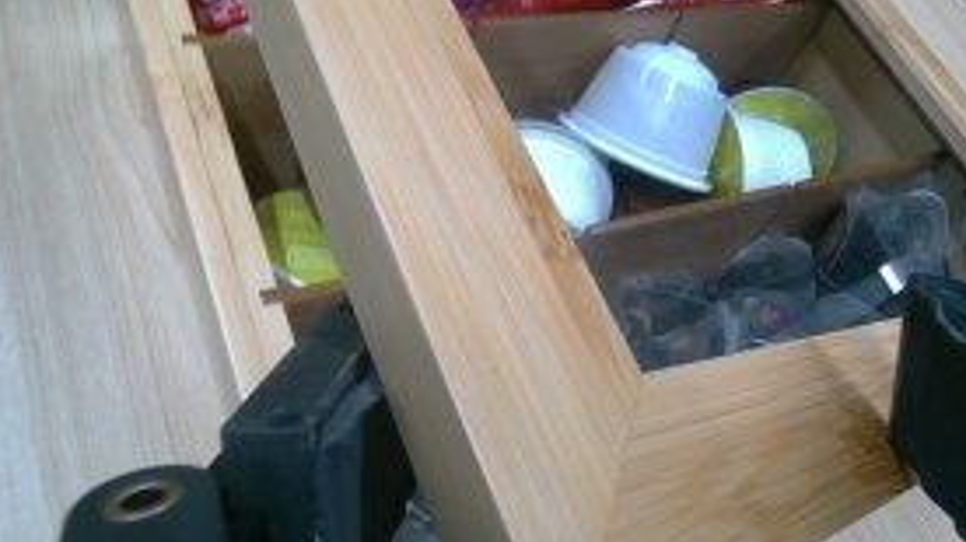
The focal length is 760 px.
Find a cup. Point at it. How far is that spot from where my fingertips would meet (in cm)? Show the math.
Where the fingertips would meet: pixel (653, 317), depth ≈ 11.2 cm
Cup: pixel (649, 110), depth ≈ 21.8 cm
Forward = object depth - fingertip depth = 21.8 - 11.2 = 10.6 cm
Right of the fingertips ≈ 0.7 cm
Down from the fingertips ≈ -5.3 cm
Distance = √(forward² + right² + down²) = √(10.6² + 0.7² + (-5.3)²) = 11.9 cm
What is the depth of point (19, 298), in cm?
19.9
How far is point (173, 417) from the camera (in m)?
0.20
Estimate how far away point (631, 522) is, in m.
0.07
